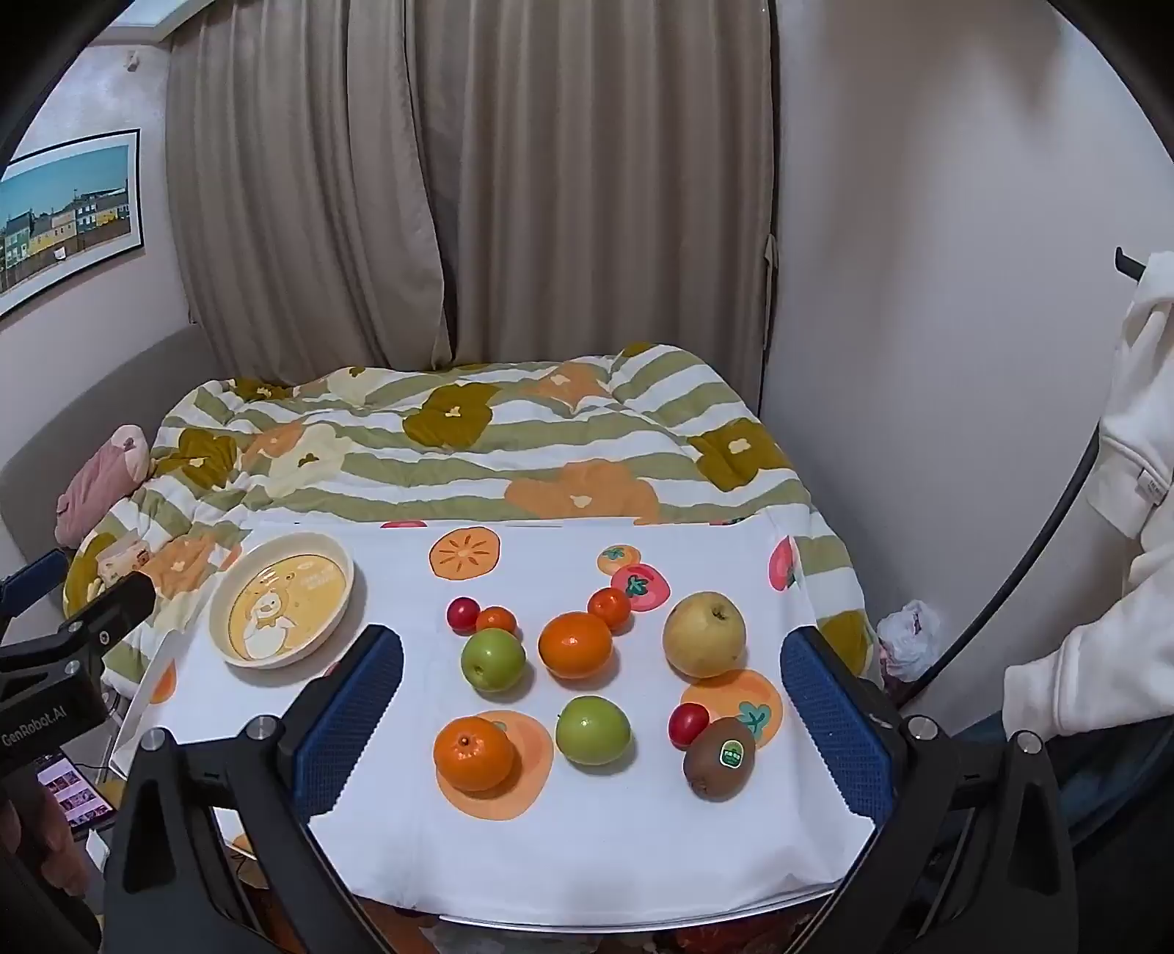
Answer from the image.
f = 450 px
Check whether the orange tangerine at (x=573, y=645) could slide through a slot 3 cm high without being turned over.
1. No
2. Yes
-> 1
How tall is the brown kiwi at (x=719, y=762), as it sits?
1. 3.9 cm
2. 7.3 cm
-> 1
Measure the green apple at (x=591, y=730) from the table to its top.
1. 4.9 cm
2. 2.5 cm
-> 1
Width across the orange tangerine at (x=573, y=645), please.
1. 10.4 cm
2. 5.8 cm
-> 2
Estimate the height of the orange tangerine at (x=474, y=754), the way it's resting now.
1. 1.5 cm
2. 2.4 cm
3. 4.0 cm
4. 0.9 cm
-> 3
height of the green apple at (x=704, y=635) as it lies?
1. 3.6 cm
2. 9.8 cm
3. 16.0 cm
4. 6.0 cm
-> 4
